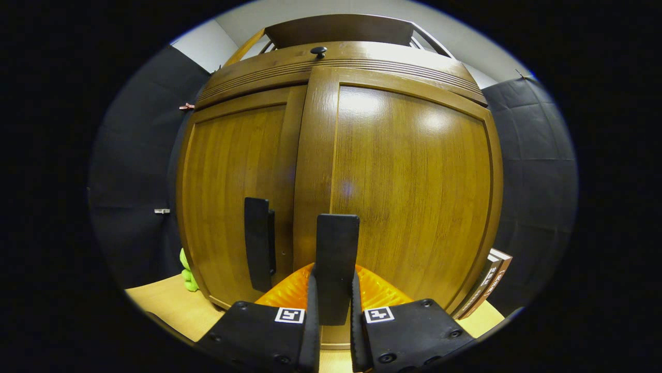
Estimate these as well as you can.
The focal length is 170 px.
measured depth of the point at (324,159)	0.171 m
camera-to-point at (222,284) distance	0.225 m
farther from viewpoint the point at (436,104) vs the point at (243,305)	the point at (436,104)
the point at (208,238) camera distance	0.219 m
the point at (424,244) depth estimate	0.175 m
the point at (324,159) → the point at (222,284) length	0.328 m
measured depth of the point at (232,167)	0.209 m
